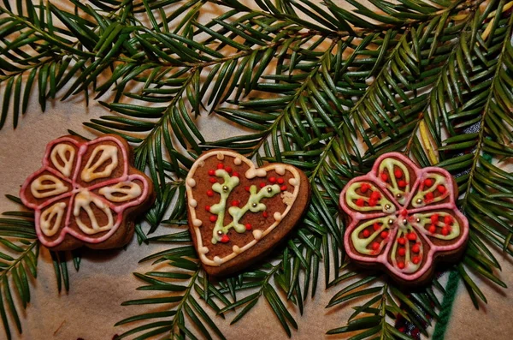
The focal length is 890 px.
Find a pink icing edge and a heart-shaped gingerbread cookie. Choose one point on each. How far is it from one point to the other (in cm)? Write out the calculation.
Pink icing edge: pixel (428, 207), depth ≈ 39.6 cm
Heart-shaped gingerbread cookie: pixel (241, 208), depth ≈ 41.1 cm
Offset across the image ≈ 8.4 cm
Depth offset = 41.1 − 39.6 = 1.5 cm
Straight-line distance = √(offset across the image² + depth offset²) = √(8.4² + 1.5²) = 8.5 cm
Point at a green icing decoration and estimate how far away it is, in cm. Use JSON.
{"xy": [237, 210], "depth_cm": 41.1}
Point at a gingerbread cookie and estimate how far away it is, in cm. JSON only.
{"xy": [86, 193], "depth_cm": 41.6}
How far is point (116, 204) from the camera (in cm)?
41.5
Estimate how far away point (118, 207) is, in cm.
41.4
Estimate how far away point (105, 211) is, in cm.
41.4
